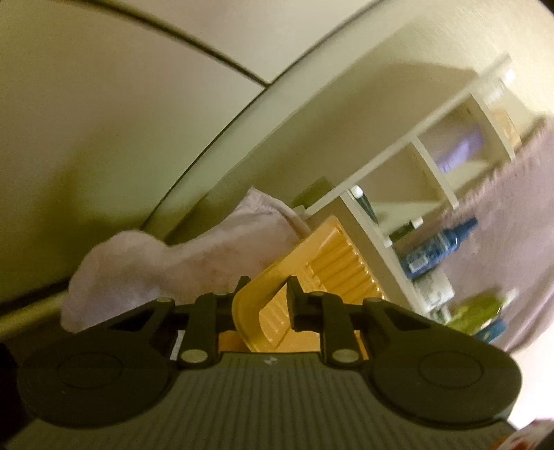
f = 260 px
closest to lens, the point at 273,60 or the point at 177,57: the point at 177,57
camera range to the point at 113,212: 43.9 cm
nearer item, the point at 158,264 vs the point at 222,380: the point at 222,380
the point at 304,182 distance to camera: 48.1 cm
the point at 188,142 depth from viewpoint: 41.9 cm
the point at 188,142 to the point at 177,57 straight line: 19.2 cm
